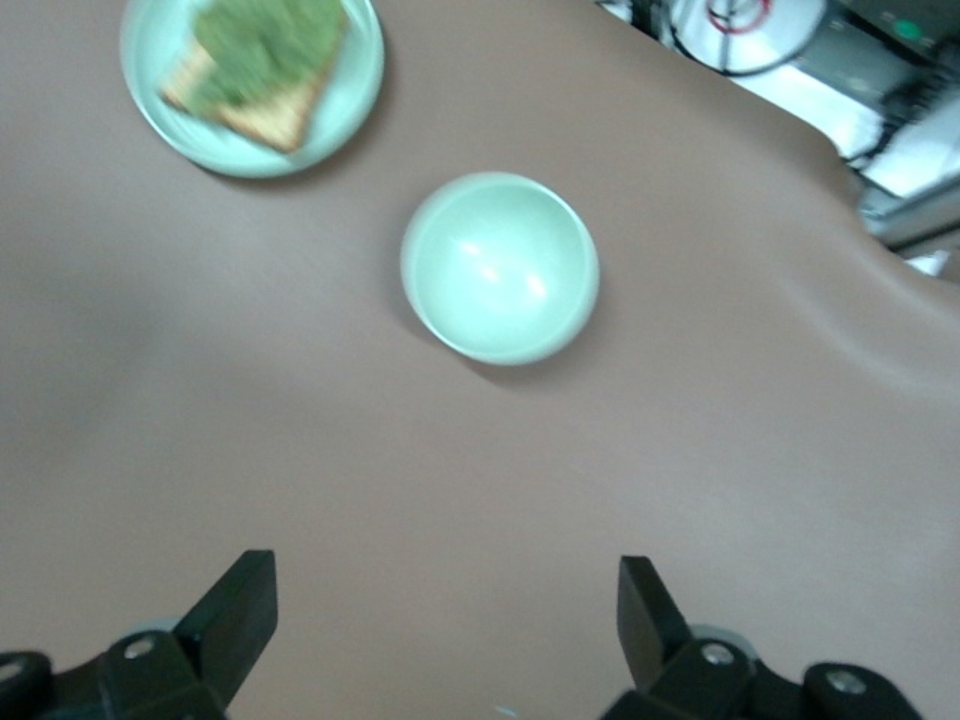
Exercise: find the lateral displacement from the fingertips to the pale green bowl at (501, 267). Reply in plain English. Roughly 0.9 inches right for the pale green bowl.
How much further along its pointing direction must the tool tip go to reach the level of the pale green bowl? Reply in plain English. Approx. 11.9 inches.
Up or down, going by the wrist camera, to point the end effector at the pale green bowl? Reply in plain English. Up, toward the pale green bowl.
